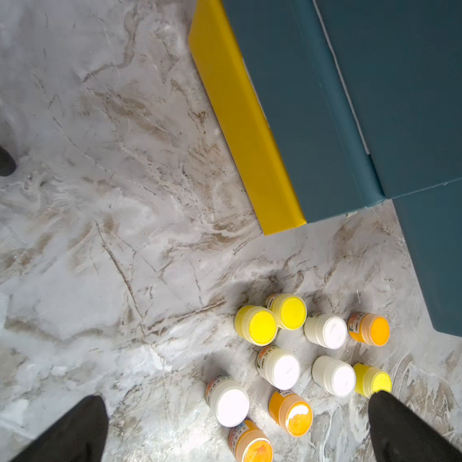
Prompt: For pointing straight at the shut yellow drawer at (x=244, y=126), is the needed shift up or down in the camera frame?
Response: up

Prompt: In the approach direction, what's the distance between the fingertips and the shut yellow drawer at (x=244, y=126) (cm)? No need to be exact.
Response: 20

